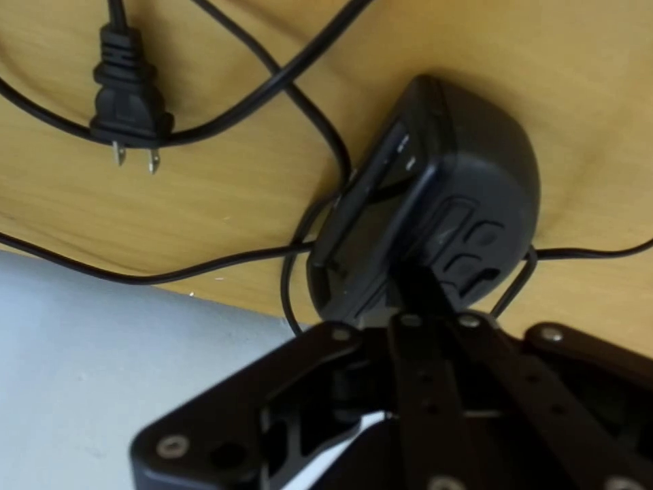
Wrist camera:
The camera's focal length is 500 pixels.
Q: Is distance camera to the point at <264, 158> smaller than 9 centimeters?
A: Nope
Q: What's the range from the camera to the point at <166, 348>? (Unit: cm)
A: 28.0
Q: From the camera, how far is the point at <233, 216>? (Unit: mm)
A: 222
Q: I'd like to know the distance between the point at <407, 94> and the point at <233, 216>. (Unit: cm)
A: 9.6
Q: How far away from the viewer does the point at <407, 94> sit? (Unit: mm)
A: 163
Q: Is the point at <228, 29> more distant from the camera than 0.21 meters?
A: Nope
